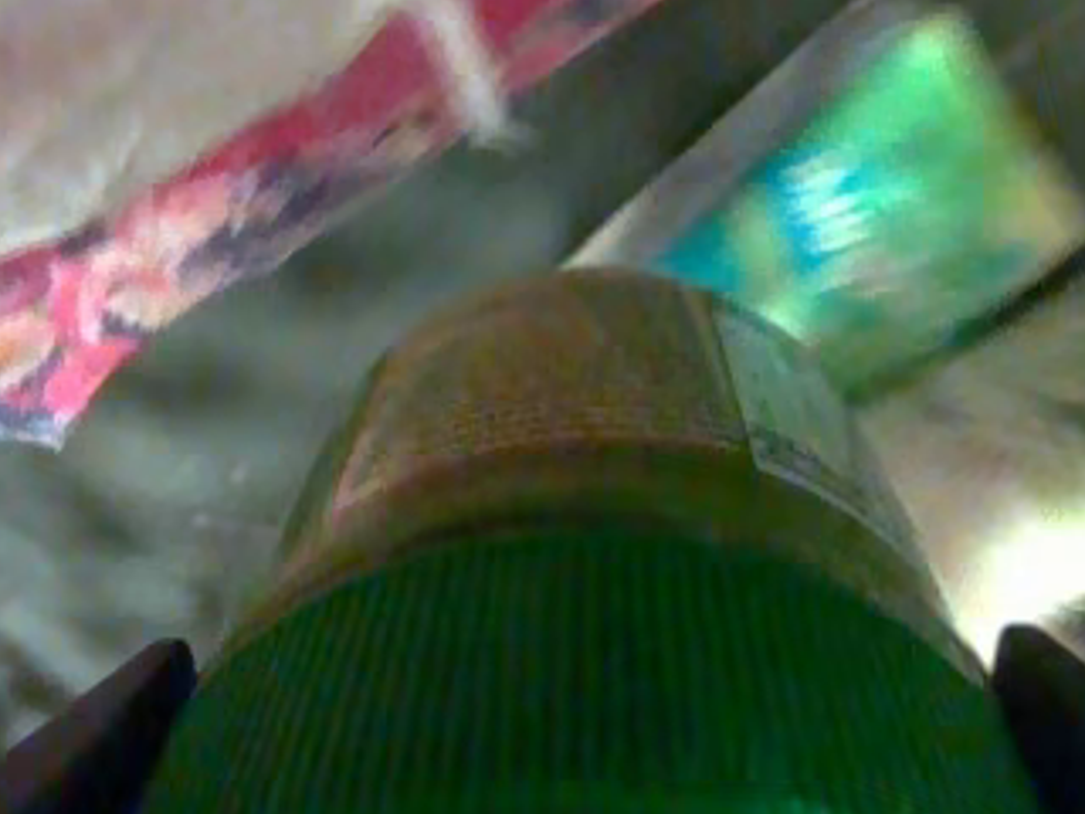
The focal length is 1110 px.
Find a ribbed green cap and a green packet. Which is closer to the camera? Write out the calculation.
Ribbed green cap: pixel (601, 710), depth ≈ 6.0 cm
Green packet: pixel (856, 188), depth ≈ 17.0 cm
Comparison: 6.0 < 17.0
Closer to the camera: ribbed green cap
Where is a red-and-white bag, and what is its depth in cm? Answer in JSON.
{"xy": [28, 1], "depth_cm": 9.3}
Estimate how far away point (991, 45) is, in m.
0.200
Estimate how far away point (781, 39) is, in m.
0.191
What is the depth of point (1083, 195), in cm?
21.3
